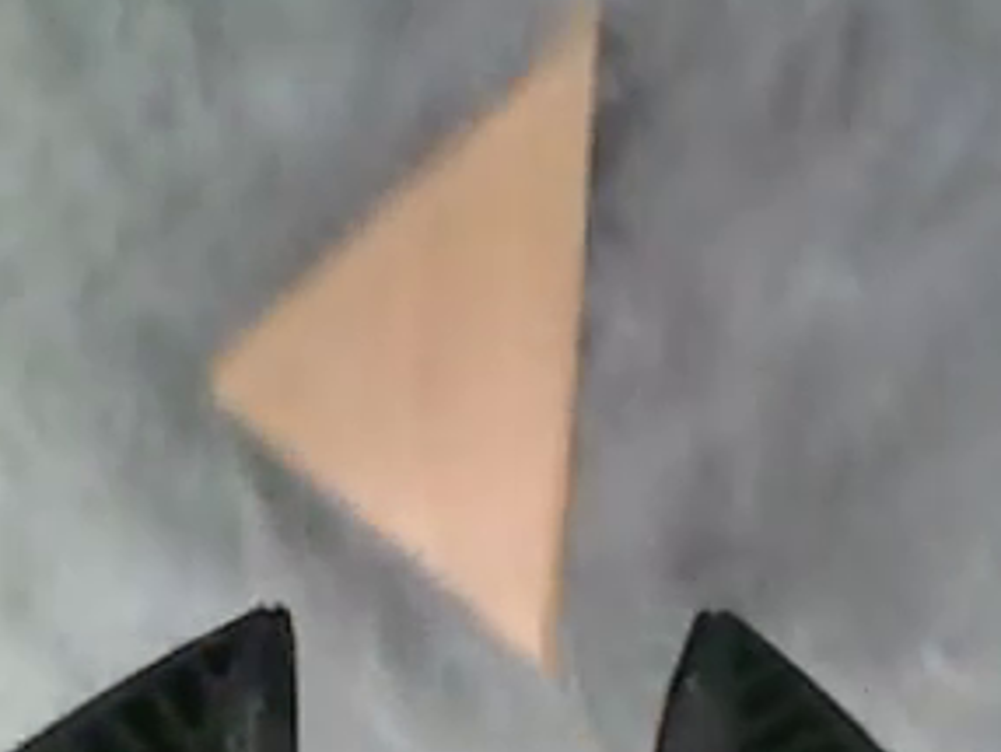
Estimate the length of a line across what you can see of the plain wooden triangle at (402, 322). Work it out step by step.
True size ≈ 2.2 cm
Edge pixels: (272, 313), (579, 336)
Size in the image = √((579 - 272)² + (336 - 313)²) = 308 px
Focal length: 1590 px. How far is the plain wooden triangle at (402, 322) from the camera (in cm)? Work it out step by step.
Distance from the camera = focal length × true size / size in the image = 1590 × 2.2 / 308 = 11.4 cm
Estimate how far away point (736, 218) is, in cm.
11.0
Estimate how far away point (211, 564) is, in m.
0.125
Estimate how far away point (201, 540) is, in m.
0.125
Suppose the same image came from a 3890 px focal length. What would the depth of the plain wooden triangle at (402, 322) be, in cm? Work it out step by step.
Distance from the camera = focal length × true size / size in the image = 3890 × 2.2 / 308 = 27.8 cm
